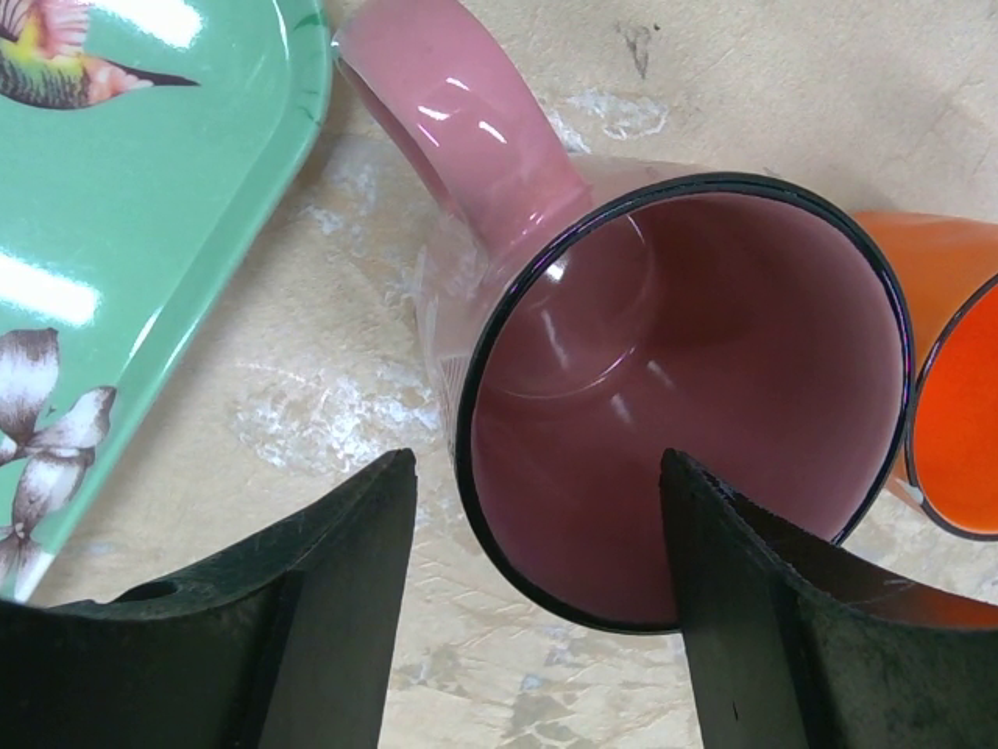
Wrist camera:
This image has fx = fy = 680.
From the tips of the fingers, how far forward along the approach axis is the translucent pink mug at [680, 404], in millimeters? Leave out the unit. 42
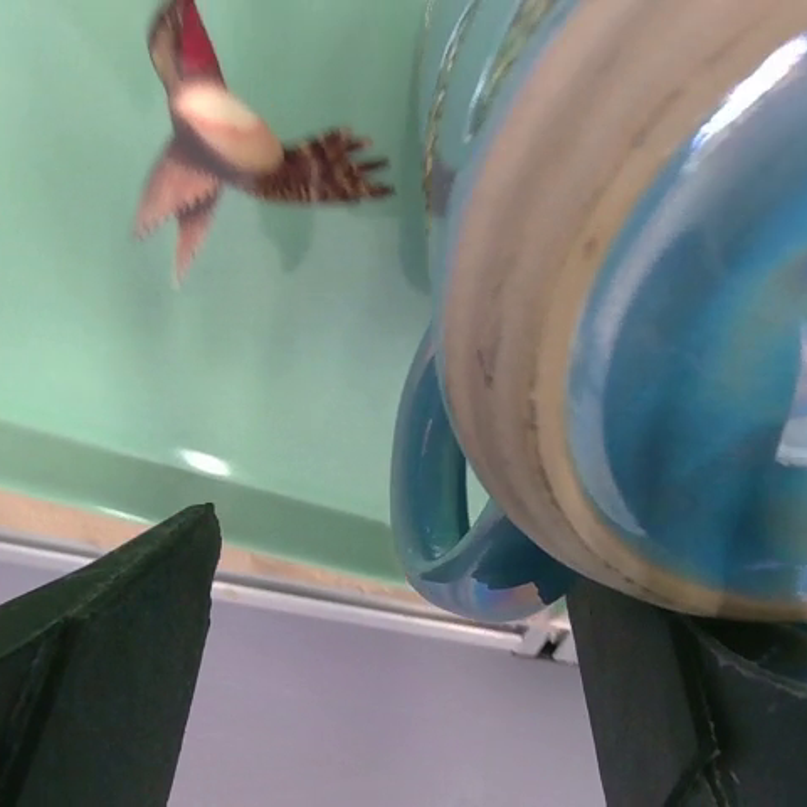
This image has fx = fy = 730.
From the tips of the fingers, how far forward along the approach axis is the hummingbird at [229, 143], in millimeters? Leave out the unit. 72
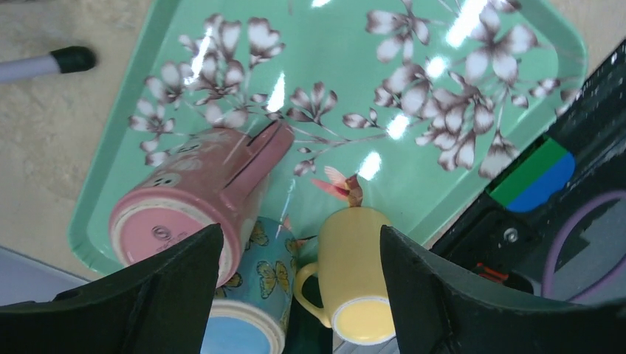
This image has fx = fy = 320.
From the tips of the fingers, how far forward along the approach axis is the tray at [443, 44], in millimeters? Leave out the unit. 162
